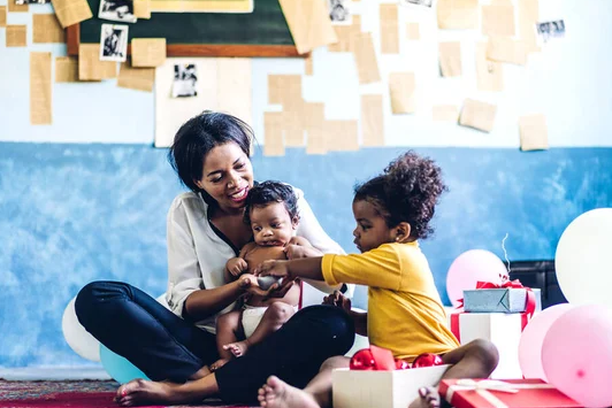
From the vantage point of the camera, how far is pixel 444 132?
3.04 m

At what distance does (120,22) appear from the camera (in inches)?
116

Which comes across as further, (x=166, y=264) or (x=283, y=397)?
(x=166, y=264)

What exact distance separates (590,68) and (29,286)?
224 cm

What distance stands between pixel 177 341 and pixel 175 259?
0.23m

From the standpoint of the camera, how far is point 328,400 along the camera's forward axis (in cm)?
158

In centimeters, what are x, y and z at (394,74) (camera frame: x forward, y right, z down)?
(303, 33, -49)

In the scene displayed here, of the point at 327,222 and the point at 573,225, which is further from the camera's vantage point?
the point at 327,222

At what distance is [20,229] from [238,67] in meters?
0.97

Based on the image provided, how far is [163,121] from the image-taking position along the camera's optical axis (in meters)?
2.94

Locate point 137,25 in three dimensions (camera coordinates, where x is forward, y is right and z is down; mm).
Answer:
(2935, -608, -644)

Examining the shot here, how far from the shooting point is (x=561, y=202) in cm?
308

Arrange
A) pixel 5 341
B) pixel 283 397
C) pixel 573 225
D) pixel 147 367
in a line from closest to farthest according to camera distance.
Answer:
pixel 283 397, pixel 147 367, pixel 573 225, pixel 5 341

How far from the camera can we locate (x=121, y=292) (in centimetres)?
175

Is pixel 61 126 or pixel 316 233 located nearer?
pixel 316 233

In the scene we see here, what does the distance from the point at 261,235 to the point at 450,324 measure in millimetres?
591

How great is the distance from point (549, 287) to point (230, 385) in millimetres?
1534

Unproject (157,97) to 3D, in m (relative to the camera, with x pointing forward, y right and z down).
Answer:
(2.94, -0.54, -0.39)

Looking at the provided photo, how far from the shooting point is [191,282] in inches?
75.0

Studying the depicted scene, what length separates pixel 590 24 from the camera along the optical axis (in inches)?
123

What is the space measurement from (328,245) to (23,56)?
5.19 ft

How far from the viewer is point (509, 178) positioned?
3.06m

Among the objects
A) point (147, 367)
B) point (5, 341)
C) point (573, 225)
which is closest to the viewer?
point (147, 367)
